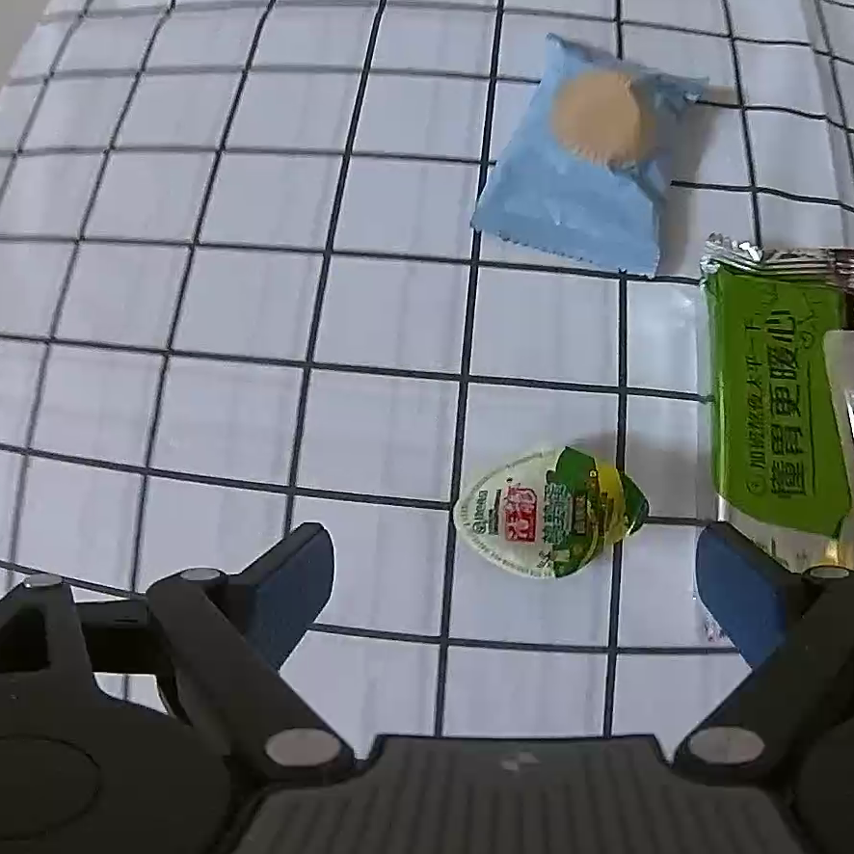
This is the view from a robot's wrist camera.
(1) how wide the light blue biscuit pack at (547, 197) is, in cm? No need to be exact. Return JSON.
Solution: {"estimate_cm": 5}
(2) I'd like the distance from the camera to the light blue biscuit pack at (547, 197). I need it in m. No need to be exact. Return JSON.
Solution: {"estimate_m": 0.23}
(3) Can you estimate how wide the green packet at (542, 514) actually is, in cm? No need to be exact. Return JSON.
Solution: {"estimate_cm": 4}
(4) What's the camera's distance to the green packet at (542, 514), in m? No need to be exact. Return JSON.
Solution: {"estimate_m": 0.19}
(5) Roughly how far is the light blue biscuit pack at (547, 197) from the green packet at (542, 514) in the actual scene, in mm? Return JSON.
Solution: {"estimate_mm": 101}
